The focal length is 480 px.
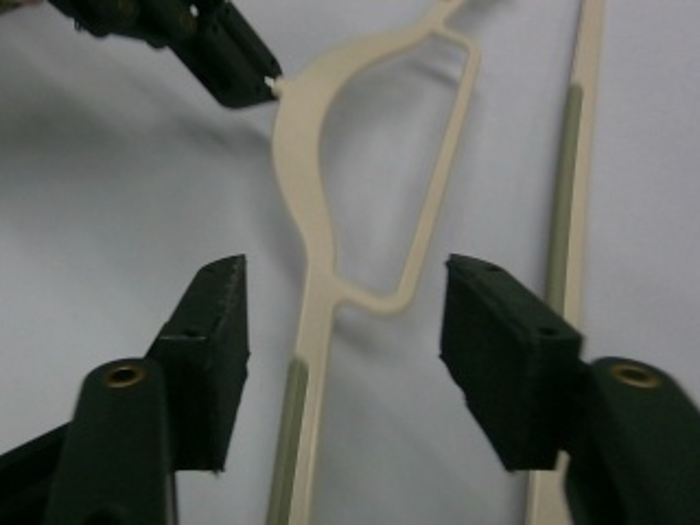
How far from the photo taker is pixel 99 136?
0.21 meters

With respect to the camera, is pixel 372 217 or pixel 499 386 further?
pixel 372 217

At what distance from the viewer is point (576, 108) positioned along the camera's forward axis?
0.23 meters

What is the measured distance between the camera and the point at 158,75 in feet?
0.76

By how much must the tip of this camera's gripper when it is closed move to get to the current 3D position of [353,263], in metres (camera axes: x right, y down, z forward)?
(0.003, -0.006, 0.063)

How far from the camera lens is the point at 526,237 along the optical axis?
18.6cm

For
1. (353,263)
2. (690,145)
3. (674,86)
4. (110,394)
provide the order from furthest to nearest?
(674,86) → (690,145) → (353,263) → (110,394)

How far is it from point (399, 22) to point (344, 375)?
20.0 cm

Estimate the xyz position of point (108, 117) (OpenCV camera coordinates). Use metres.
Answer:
(-0.115, -0.069, 0.215)

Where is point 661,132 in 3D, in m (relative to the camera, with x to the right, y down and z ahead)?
(0.135, -0.057, 0.219)

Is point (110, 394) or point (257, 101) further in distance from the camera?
point (257, 101)

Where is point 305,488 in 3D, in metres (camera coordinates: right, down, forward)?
(-0.013, 0.064, 0.134)

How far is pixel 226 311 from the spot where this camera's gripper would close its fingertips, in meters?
0.04

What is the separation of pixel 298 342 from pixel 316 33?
17.9 cm

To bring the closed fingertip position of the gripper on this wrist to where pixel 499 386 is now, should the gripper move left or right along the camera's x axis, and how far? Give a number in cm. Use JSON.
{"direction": "right", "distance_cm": 2.6}

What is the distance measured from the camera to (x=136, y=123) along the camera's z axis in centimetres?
21.4

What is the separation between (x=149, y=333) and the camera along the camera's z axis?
6.16 inches

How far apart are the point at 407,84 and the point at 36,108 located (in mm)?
182

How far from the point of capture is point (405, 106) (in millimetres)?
224

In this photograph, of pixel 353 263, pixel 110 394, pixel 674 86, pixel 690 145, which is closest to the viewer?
pixel 110 394

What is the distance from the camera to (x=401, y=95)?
22.9cm

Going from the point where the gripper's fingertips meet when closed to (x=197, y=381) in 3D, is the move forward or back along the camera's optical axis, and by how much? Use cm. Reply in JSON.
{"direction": "back", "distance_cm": 4.2}

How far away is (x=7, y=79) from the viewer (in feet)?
0.75

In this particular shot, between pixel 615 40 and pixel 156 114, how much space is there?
23.5cm

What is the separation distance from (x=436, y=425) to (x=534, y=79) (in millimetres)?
177

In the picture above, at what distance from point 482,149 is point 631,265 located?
0.239 ft

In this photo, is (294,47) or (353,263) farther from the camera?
(294,47)
